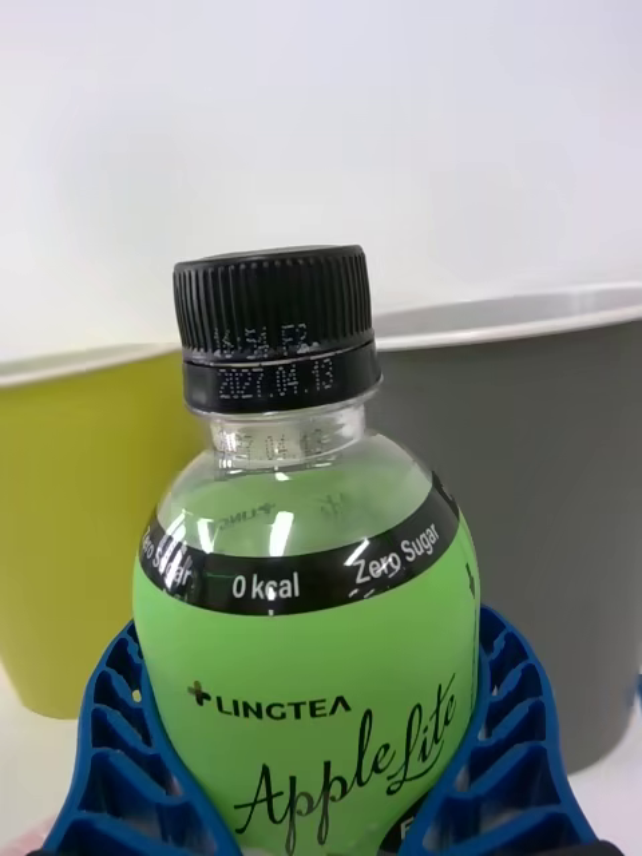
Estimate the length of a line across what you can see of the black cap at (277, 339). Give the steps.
Real size ≈ 2.5 cm
Endpoints: (268, 251), (285, 409)
Apparent size = √((285 - 268)² + (409 - 251)²) = 159 px
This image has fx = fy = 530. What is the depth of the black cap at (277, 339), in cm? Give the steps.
Distance = focal length · real size / apparent size = 530 · 2.5 / 159 = 8.3 cm
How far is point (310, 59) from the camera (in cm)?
34.6
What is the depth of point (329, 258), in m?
0.084
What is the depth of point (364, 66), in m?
0.338
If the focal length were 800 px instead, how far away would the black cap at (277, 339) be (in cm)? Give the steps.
Distance = focal length · real size / apparent size = 800 · 2.5 / 159 = 12.6 cm
